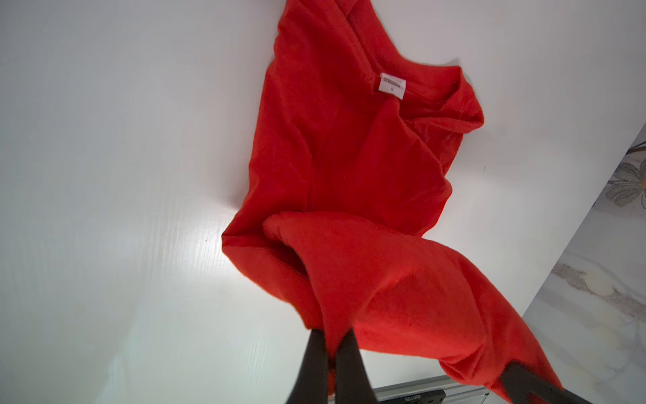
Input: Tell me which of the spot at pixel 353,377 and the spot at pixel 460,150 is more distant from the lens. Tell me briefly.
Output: Farther: the spot at pixel 460,150
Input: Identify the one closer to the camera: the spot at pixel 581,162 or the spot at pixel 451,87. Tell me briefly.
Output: The spot at pixel 451,87 sits closer.
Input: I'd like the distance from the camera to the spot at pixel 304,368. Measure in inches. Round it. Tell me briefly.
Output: It's 3 inches away.
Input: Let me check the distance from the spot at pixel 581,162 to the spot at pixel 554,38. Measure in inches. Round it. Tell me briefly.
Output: Just about 9 inches.
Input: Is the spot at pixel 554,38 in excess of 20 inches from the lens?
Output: no
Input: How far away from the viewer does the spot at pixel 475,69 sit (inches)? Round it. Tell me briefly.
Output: Its depth is about 10 inches.
